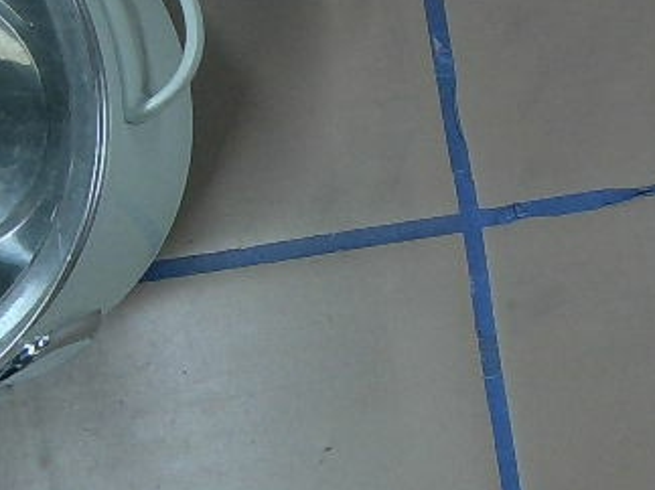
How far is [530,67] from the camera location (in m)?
0.468

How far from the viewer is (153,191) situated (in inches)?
16.01

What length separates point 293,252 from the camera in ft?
1.627

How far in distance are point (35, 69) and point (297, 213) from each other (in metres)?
0.141

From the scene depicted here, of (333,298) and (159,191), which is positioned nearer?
(159,191)

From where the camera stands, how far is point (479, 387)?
0.493m

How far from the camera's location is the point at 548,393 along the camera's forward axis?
19.27 inches

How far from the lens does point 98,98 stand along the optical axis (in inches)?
14.22

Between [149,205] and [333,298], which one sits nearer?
[149,205]

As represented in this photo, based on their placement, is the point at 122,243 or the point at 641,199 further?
the point at 641,199

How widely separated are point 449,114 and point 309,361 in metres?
0.149

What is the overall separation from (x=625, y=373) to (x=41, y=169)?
0.309 m

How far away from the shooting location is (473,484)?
0.501 m

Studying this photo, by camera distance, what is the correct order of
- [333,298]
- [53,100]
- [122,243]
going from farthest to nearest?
[333,298] > [53,100] > [122,243]

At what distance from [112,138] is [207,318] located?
0.164 metres

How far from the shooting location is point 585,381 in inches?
19.14

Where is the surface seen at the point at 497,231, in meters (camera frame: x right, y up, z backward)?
(0.088, 0.007, -0.481)

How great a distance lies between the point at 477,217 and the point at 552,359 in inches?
3.37

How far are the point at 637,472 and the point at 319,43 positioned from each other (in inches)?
11.11

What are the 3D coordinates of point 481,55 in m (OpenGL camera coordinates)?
(0.078, 0.097, -0.470)

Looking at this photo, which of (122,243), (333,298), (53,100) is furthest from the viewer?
(333,298)

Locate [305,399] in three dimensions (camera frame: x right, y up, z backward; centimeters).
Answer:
(-1.1, -8.2, -50.6)

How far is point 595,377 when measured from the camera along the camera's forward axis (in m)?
0.485
